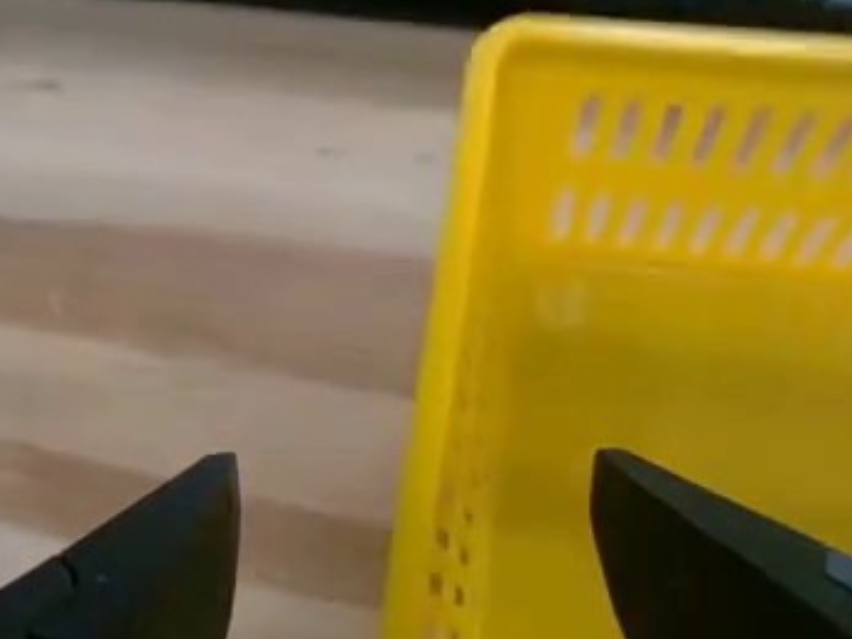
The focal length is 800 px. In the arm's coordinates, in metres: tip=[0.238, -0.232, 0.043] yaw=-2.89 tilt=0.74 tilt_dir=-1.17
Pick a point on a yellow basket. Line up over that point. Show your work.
Yellow basket: pixel (728, 372)
Spot straight below the gripper: (427, 490)
Gap right in the picture ≈ 0.060 m
Gap up in the picture ≈ 0.034 m
Picture right, in the arm's axes = (cos(yaw), sin(yaw)) = (cos(-2.89), sin(-2.89)) = (-0.969, -0.249)
Picture up, in the arm's axes = (-sin(yaw), cos(yaw)) = (0.249, -0.969)
Move = gap right × picture right + gap up × picture up = 0.060 × (-0.969, -0.249) + 0.034 × (0.249, -0.969) = (-0.050, -0.048) m
Goal = tip + move = (0.238, -0.232) + (-0.050, -0.048) = (0.188, -0.280) m
Length of the move = √((-0.050)² + (-0.048)²) = 0.069 m
Lined up before moving (within 0.02 m)? 0.069 ≥ 0.02, so no
